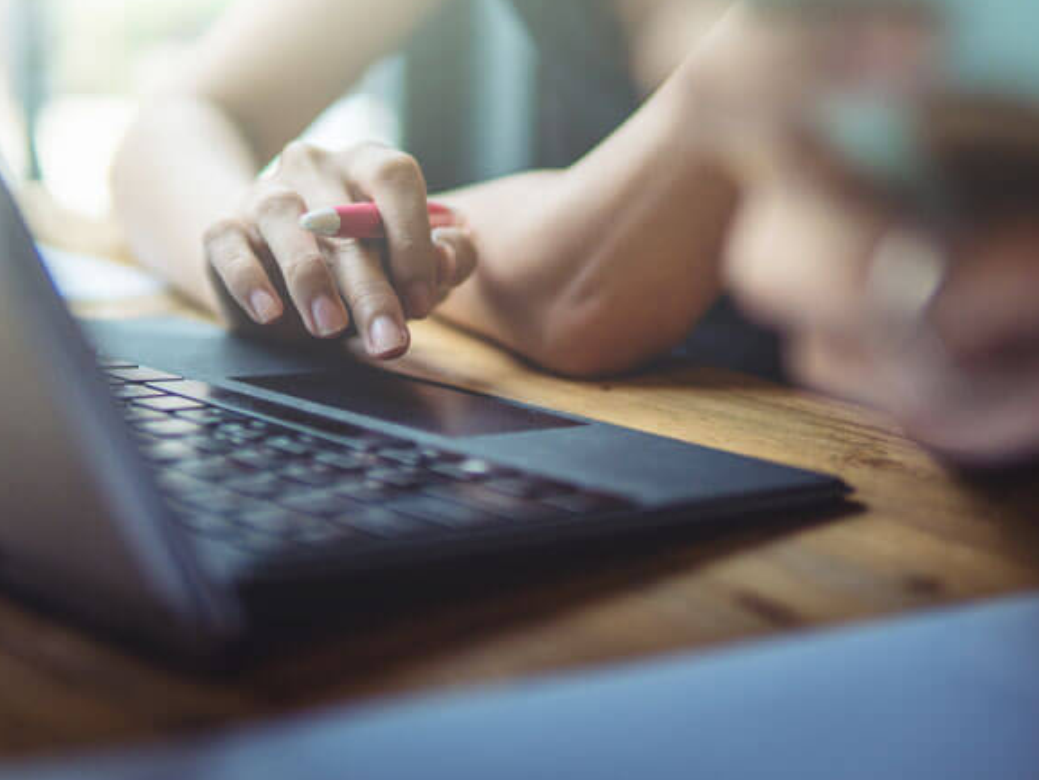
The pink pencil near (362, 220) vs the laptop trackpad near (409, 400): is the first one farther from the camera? yes
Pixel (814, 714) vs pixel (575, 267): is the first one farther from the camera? no
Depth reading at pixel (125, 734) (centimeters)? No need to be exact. around 39 centimetres
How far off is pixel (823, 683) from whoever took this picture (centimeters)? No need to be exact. around 43 centimetres
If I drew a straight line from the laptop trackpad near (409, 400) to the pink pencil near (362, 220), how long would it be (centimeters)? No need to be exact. around 14 centimetres
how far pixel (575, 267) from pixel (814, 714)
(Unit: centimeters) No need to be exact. around 41 centimetres
